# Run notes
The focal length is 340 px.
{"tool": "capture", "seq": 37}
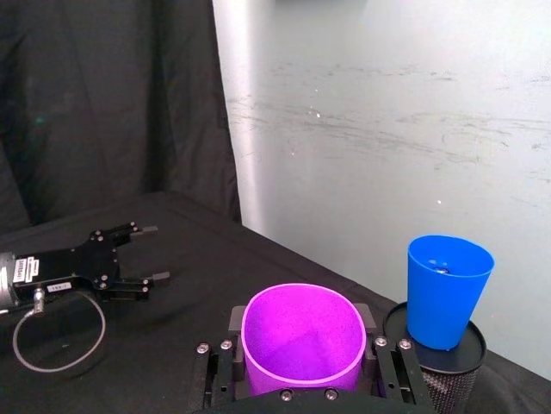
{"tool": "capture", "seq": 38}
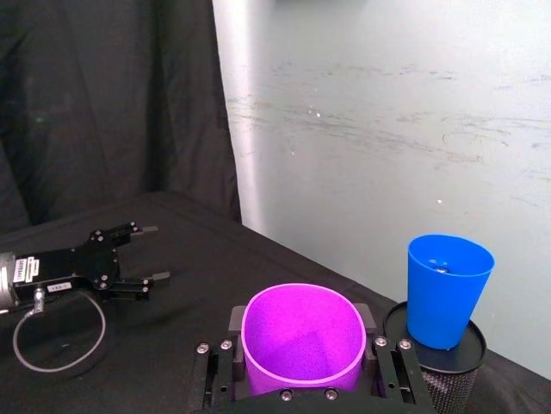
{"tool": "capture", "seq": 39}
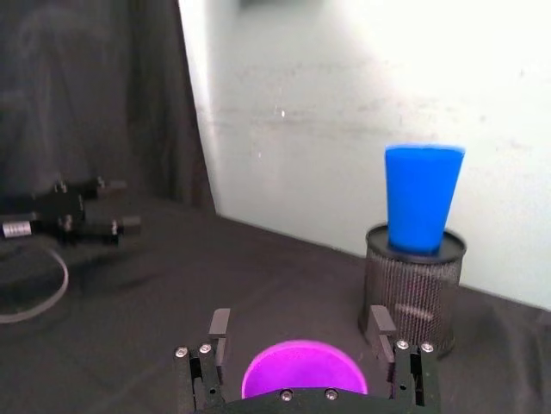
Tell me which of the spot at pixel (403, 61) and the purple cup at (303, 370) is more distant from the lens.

Of the spot at pixel (403, 61) and the purple cup at (303, 370), the one with the larger depth is the spot at pixel (403, 61).

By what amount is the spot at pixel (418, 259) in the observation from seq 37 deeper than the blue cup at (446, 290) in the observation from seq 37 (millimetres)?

The spot at pixel (418, 259) in the observation from seq 37 is farther from the camera than the blue cup at (446, 290) in the observation from seq 37 by 47 mm.

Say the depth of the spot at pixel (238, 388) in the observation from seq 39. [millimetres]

The spot at pixel (238, 388) in the observation from seq 39 sits 268 mm from the camera.

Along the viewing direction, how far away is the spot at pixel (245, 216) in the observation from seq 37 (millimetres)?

Looking through the camera, the spot at pixel (245, 216) in the observation from seq 37 is about 1211 mm away.

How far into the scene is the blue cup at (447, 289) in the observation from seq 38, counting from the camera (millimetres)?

The camera's distance to the blue cup at (447, 289) in the observation from seq 38 comes out to 251 mm.

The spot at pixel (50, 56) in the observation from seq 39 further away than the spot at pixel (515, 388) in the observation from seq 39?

yes

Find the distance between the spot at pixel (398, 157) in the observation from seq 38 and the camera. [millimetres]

The depth of the spot at pixel (398, 157) in the observation from seq 38 is 726 mm.

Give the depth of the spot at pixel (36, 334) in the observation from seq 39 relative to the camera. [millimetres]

The depth of the spot at pixel (36, 334) in the observation from seq 39 is 335 mm.

